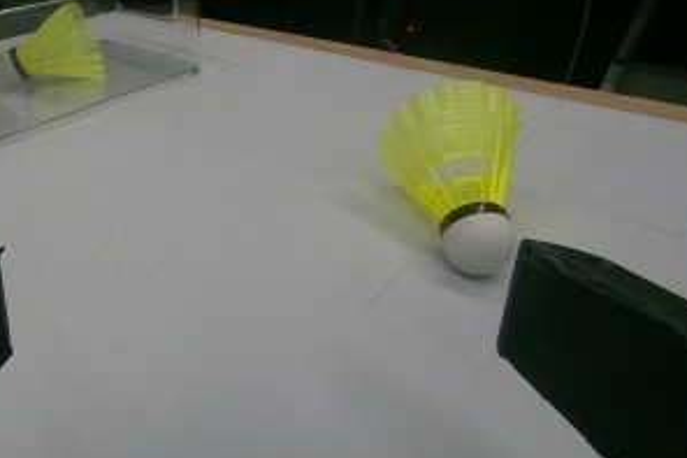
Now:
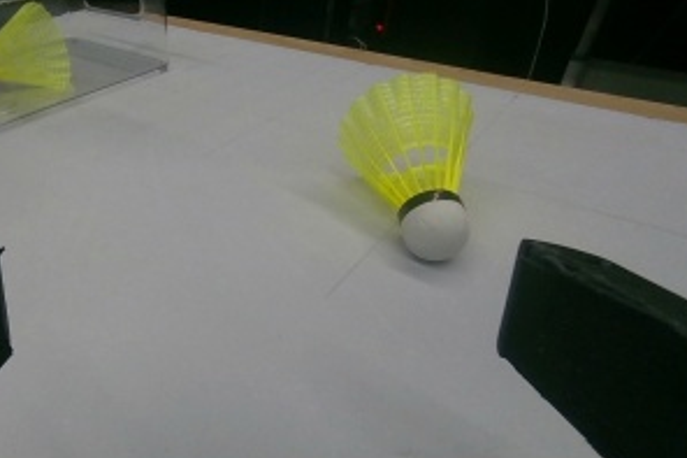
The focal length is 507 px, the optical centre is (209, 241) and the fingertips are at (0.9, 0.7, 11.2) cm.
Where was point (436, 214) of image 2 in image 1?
[481, 227]
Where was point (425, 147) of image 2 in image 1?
[470, 157]
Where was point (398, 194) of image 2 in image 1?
[439, 205]
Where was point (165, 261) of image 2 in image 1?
[197, 268]
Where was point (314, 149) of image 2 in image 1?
[350, 156]
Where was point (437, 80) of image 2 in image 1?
[483, 88]
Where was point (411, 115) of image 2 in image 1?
[456, 123]
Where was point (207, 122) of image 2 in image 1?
[240, 126]
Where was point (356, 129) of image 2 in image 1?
[396, 136]
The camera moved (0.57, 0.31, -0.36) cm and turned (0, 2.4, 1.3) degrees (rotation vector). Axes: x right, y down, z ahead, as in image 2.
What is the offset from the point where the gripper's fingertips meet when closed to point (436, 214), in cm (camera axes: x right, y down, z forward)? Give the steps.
Match in image 1: (481, 227)
Lens distortion: small
Without the rotation = (481, 227) rotated by (0, -2.4, -1.3) degrees = (454, 221)
Disparity in x = 454 - 436 = 18 px
Pixels from centre = 454 - 209 = 245 px
Depth = (focal length * move right - pixels from centre * move ahead) / disparity = (507 * 0.57 - 245 * (-0.36)) / 18 = (288.99 - (-88.2)) / 18 = 377.19 / 18 = 21.0 cm
Right of the camera = (x - centre x) * depth / focal length = (436 - 209) * 21.0 / 507 = 9.4 cm
Down from the camera = (y - centre y) * depth / focal length = (214 - 241) * 21.0 / 507 = -1.1 cm
From the fingertips = (right, down, depth) - fingertips = (9.4, -1.1, 21.0) - (0.9, 0.7, 11.2) = (8.5, -1.8, 9.8) cm
Between the fingers? no
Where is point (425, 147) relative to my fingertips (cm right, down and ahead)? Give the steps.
Match in image 1: (470, 157)
Lens distortion: small
Without the rotation = (470, 157) rotated by (0, -2.4, -1.3) degrees = (442, 153)
Disparity in x = 442 - 425 = 17 px
Pixels from centre = 442 - 209 = 233 px
Depth = (focal length * move right - pixels from centre * move ahead) / disparity = (507 * 0.57 - 233 * (-0.36)) / 17 = (288.99 - (-83.88)) / 17 = 372.87 / 17 = 21.9 cm
Right of the camera = (x - centre x) * depth / focal length = (425 - 209) * 21.9 / 507 = 9.3 cm
Down from the camera = (y - centre y) * depth / focal length = (147 - 241) * 21.9 / 507 = -4.1 cm
From the fingertips = (right, down, depth) - fingertips = (9.3, -4.1, 21.9) - (0.9, 0.7, 11.2) = (8.4, -4.8, 10.7) cm
Between the fingers? no
